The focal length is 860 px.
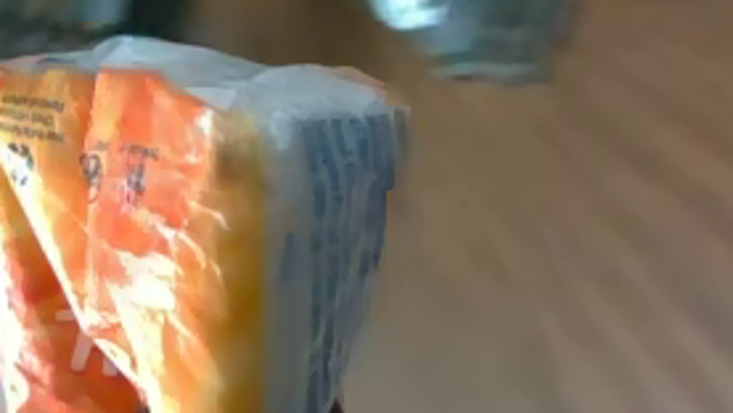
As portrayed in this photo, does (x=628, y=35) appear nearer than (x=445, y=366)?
Yes

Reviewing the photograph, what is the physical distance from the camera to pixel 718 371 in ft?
0.566

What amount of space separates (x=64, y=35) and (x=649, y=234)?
0.424m

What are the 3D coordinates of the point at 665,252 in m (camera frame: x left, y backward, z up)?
(-0.058, -0.185, -0.009)

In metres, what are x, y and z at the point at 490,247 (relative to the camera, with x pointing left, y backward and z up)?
(-0.031, -0.236, -0.010)

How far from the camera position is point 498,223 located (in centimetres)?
23.3

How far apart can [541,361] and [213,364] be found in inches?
6.01

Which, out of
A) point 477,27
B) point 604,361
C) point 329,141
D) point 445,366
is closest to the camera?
point 329,141

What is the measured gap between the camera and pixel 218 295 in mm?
72

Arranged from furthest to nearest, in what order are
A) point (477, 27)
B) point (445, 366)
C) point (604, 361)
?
1. point (445, 366)
2. point (477, 27)
3. point (604, 361)

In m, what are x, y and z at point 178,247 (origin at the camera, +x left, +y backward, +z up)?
(0.016, -0.074, -0.004)

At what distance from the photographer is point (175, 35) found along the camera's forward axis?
1.803ft

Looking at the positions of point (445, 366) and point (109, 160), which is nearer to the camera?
point (109, 160)

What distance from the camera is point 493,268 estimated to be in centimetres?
23.4

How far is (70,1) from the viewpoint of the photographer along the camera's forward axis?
50.5 centimetres

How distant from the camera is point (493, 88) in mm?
240

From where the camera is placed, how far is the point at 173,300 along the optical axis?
2.92 inches

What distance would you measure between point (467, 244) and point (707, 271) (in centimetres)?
7.9

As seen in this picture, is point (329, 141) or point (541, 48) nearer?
point (329, 141)

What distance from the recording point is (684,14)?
0.607 ft

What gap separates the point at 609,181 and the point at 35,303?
0.139m

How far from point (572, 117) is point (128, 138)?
15.0 cm
